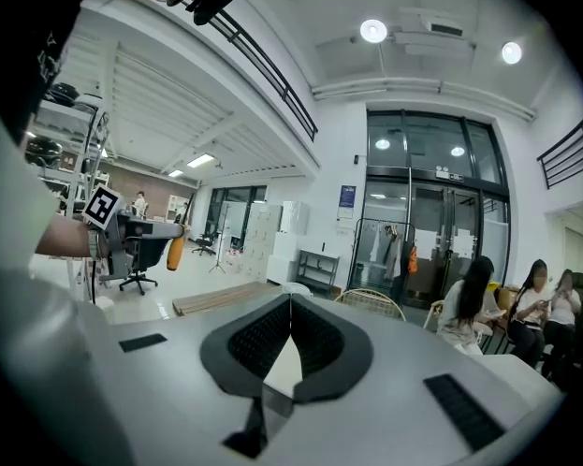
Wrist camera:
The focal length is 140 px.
Query: Could you estimate how far pixel x=208, y=167 is from the camera? Tell me briefly.
Result: Roughly 13.0 feet from the viewpoint.
Query: What's the z-distance of pixel x=196, y=233 from the camera? Answer in a sentence.
Result: Pixel x=196, y=233 sits about 16.6 feet away.
Query: I need the depth offset of pixel x=261, y=162 relative to pixel x=348, y=143, please. Tell me briefly.
Result: Close to 2.0 feet.
Query: How far back from pixel x=403, y=178 is pixel x=200, y=235 along the optical axis? Tell me briefly.
Result: By about 8.2 feet.
Query: Could you estimate how far pixel x=363, y=177 is from the camera? Answer in a sentence.
Result: Its depth is about 8.0 feet.
Query: distance pixel x=348, y=143 and pixel x=363, y=177
Tell me briefly.
Result: Best guess: 2.9 feet.
